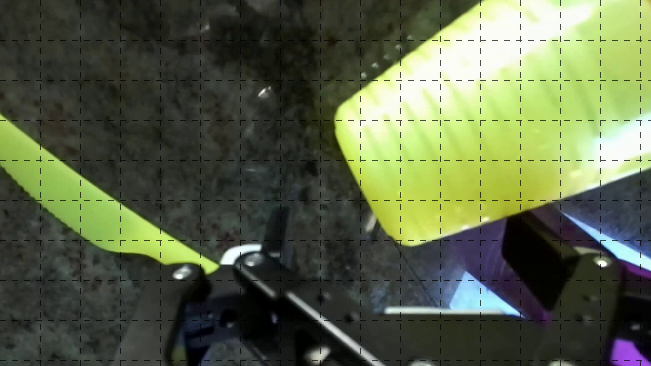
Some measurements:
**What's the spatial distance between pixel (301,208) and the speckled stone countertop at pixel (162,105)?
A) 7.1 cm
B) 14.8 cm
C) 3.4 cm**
A) 7.1 cm

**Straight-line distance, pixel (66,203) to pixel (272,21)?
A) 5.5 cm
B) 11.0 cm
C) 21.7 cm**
B) 11.0 cm

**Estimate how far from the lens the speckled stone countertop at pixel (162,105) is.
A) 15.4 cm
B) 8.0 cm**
A) 15.4 cm

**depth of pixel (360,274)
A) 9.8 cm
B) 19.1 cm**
B) 19.1 cm

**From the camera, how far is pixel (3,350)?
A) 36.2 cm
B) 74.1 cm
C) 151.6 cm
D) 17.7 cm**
D) 17.7 cm

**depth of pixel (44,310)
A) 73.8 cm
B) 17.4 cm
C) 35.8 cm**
B) 17.4 cm

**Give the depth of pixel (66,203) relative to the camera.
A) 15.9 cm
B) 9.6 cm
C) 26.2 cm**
A) 15.9 cm

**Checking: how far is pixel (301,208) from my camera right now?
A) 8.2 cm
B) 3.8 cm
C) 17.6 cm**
C) 17.6 cm

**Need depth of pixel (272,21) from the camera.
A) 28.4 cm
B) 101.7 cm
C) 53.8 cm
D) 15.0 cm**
D) 15.0 cm

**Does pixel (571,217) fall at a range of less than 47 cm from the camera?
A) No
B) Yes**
B) Yes

